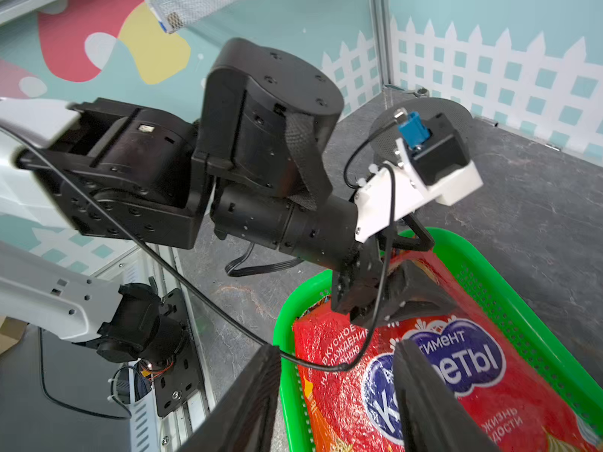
With respect to the fingers, the glossy red candy bag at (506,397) is located on the right.
Laterally, the green basket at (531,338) lies away from the gripper tips by 18.9cm to the right.
Seen from the wrist camera, the glossy red candy bag sits off the gripper axis vertically, at 11.2cm down.
The green basket lies ahead of the gripper tips, along the gripper axis, by 11.2cm.
